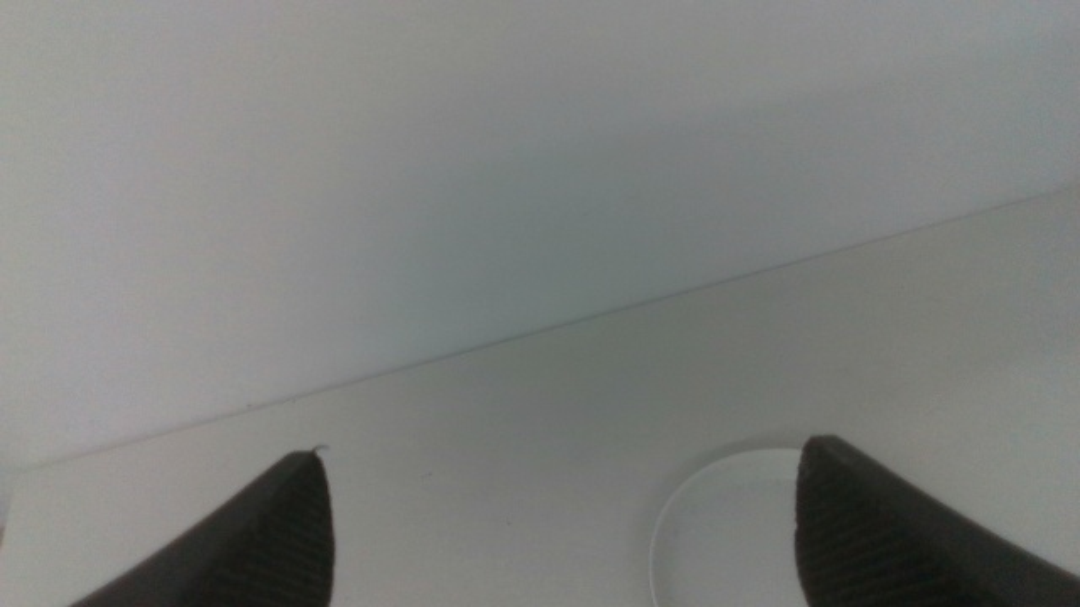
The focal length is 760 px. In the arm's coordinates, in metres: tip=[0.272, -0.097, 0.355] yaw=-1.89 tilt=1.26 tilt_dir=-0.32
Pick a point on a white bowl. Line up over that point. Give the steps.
White bowl: at (726, 531)
Going straight down, the gripper lands: below the picture
Gap right in the picture ≈ 0.104 m
Gap up in the picture ≈ 0.215 m
Picture right, in the arm's axes = (cos(yaw), sin(yaw)) = (cos(-1.89), sin(-1.89)) = (-0.314, -0.949)
Picture up, in the arm's axes = (-sin(yaw), cos(yaw)) = (0.949, -0.314)
Move = gap right * picture right + gap up * picture up = 0.104 * (-0.314, -0.949) + 0.215 * (0.949, -0.314) = (0.171, -0.166) m
Target = tip + move = (0.272, -0.097) + (0.171, -0.166) = (0.443, -0.263) m
Length of the move = sqrt(0.171^2 + (-0.166)^2) = 0.238 m
Lined up already (within 0.02 m)? 0.238 >= 0.02, so no
